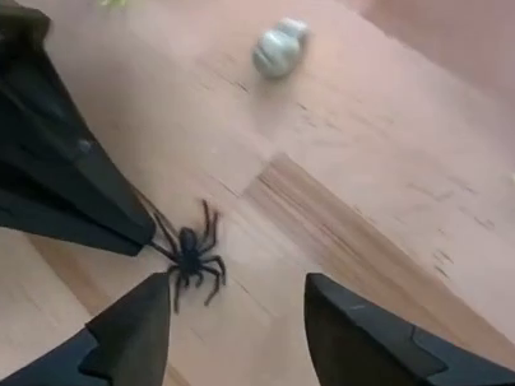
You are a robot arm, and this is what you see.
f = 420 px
Is the small black spider at pixel (193, 260) on the gripper's right or left side? Format: JSON Answer: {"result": "left"}
What distance along the pointing axis separates the jaws from the small black spider at pixel (193, 260)? I need it in inches. Format: JSON Answer: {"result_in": 1.1}
